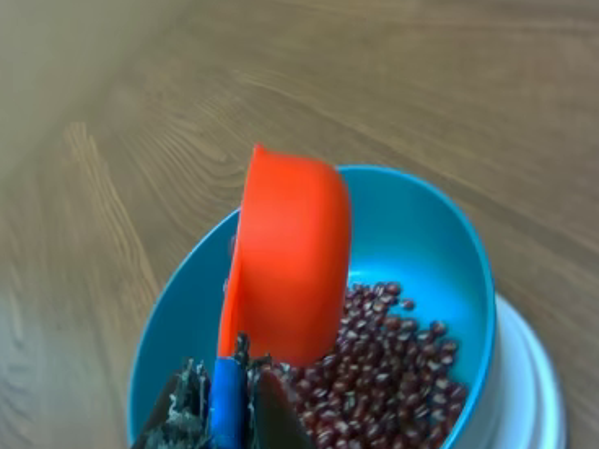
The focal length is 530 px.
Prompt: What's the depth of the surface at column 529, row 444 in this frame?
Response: It's 21.5 cm away.

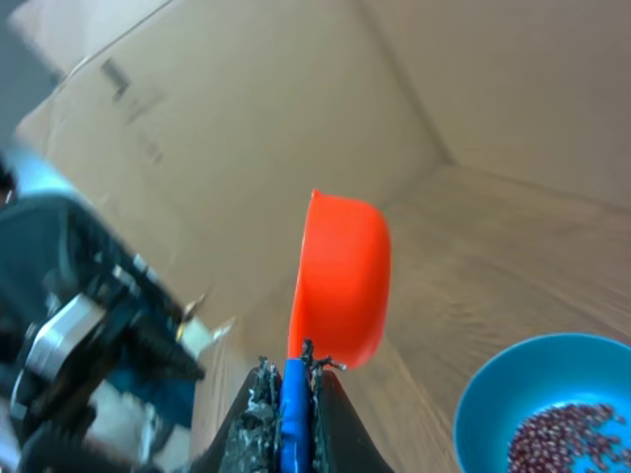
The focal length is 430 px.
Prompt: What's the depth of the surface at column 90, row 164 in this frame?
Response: It's 90.5 cm away.

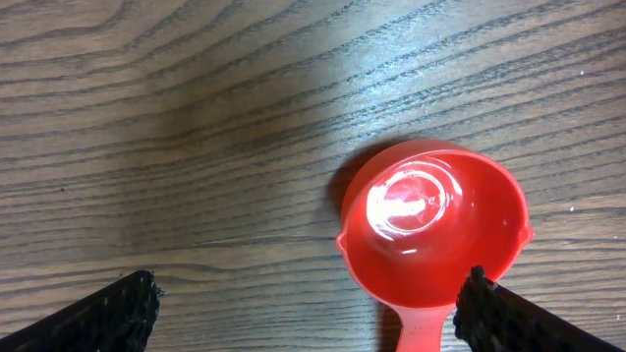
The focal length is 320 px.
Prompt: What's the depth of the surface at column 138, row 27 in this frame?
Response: It's 12.4 cm away.

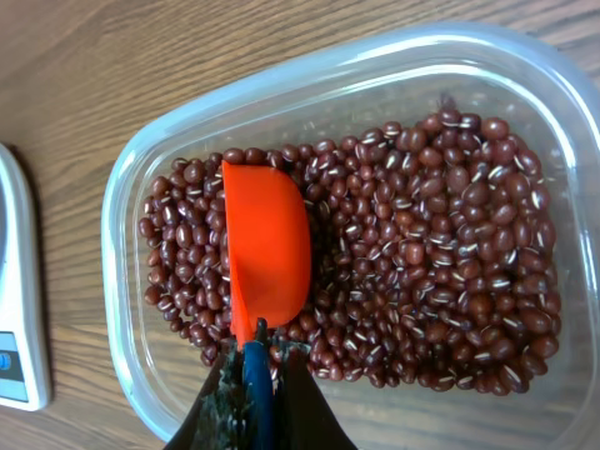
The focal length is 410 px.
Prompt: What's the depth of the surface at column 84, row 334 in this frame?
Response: It's 27.9 cm away.

